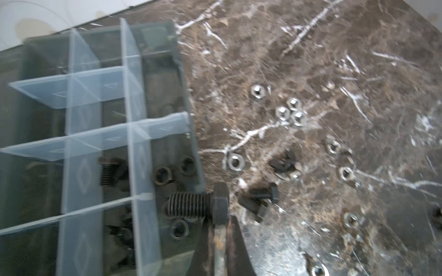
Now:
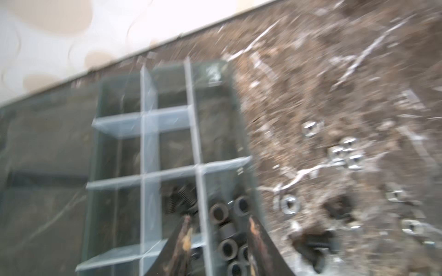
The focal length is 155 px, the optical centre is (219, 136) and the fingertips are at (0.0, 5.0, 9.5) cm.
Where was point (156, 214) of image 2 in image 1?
[91, 182]
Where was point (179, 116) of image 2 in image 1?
[117, 78]
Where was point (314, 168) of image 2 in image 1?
[261, 129]
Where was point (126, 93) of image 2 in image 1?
[64, 62]
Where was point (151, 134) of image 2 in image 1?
[86, 100]
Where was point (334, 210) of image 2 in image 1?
[279, 164]
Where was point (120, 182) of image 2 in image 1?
[42, 144]
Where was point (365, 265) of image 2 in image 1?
[305, 212]
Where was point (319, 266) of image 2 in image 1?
[260, 215]
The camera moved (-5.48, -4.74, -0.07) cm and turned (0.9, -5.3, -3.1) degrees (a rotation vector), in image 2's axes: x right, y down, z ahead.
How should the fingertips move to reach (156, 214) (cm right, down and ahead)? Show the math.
Same point in image 1: (91, 182)
Lens distortion: small
Without the rotation = (91, 182) rotated by (-0.9, 5.3, 3.1) degrees = (111, 175)
Parallax in x = 111 - 156 = -45 px
Pixels from centre = 111 - 219 = -108 px
Depth = (focal length · move right - pixels from centre · move ahead) / parallax = (155 · (-5.48) - (-108) · (-0.07)) / (-45) = (-849.4 - 7.56) / (-45) = -856.96 / (-45) = 19.0 cm
Right of the camera ≈ -7.7 cm
Down from the camera ≈ 9.0 cm
From the fingertips = (right, down, depth) - fingertips = (-7.7, 9.0, 19.0) - (0.0, 5.0, 9.5) = (-7.7, 4.0, 9.5) cm
Between the fingers? no
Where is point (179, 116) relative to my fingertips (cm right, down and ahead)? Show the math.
Same point in image 1: (117, 78)
Lens distortion: small
Without the rotation = (117, 78) rotated by (-0.9, 5.3, 3.1) degrees = (140, 79)
Parallax in x = 140 - 179 = -39 px
Pixels from centre = 140 - 219 = -79 px
Depth = (focal length · move right - pixels from centre · move ahead) / parallax = (155 · (-5.48) - (-79) · (-0.07)) / (-39) = (-849.4 - 5.53) / (-39) = -854.93 / (-39) = 21.9 cm
Right of the camera = (x - centre x) · depth / focal length = (179 - 219) · 21.9 / 155 = -5.7 cm
Down from the camera = (y - centre y) · depth / focal length = (116 - 136) · 21.9 / 155 = -2.8 cm
From the fingertips = (right, down, depth) - fingertips = (-5.7, -2.8, 21.9) - (0.0, 5.0, 9.5) = (-5.7, -7.8, 12.4) cm
Between the fingers? no
